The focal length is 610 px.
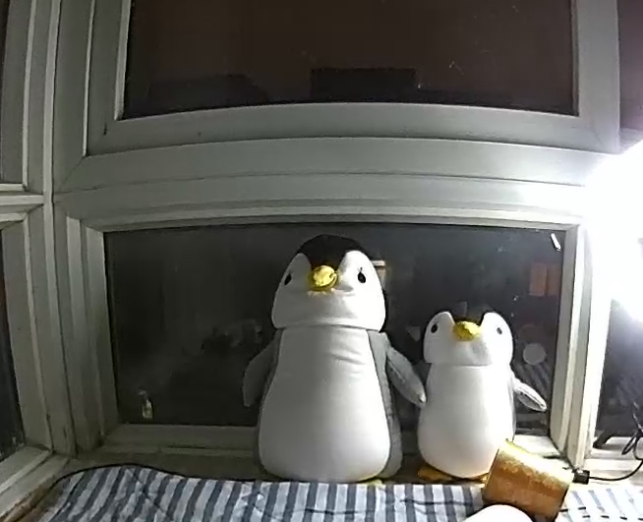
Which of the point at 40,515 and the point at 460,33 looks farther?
the point at 460,33

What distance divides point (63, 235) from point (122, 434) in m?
0.309

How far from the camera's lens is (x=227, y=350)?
84.9 cm

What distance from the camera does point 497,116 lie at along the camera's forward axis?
72.1 centimetres

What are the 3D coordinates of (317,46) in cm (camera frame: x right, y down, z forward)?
(-1.1, -28.7, 76.9)

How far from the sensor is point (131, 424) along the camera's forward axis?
2.865 ft

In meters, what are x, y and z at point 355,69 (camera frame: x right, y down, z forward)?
(0.038, -0.253, 0.764)

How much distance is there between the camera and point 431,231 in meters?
0.794

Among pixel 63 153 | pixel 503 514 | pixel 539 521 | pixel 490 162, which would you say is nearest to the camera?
pixel 503 514

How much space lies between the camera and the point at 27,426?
2.597 ft

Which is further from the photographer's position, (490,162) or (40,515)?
(490,162)

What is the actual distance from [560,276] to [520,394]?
18.0 cm

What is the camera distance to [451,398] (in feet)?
2.262

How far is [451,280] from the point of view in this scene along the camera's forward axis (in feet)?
2.613

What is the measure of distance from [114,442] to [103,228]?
315mm

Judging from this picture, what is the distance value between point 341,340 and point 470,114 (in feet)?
1.054

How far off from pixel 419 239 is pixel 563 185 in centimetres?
20.2

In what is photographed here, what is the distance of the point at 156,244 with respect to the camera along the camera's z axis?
0.849 metres

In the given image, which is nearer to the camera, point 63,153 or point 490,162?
point 490,162

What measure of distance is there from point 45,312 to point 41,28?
1.343ft

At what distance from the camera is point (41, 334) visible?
79.0cm

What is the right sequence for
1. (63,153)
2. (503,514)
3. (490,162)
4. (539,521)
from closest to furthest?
1. (503,514)
2. (539,521)
3. (490,162)
4. (63,153)

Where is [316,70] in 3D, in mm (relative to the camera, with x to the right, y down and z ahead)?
(-11, -253, 771)
